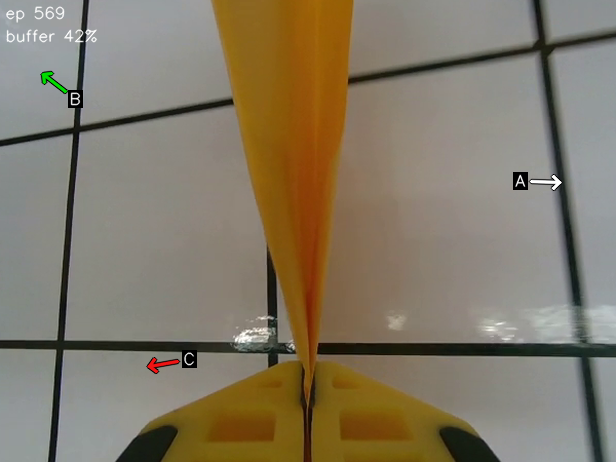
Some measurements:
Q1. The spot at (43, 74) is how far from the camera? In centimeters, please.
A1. 20.4

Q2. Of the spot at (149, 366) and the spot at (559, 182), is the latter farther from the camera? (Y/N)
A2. N.

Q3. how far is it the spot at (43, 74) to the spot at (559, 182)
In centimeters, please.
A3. 23.7

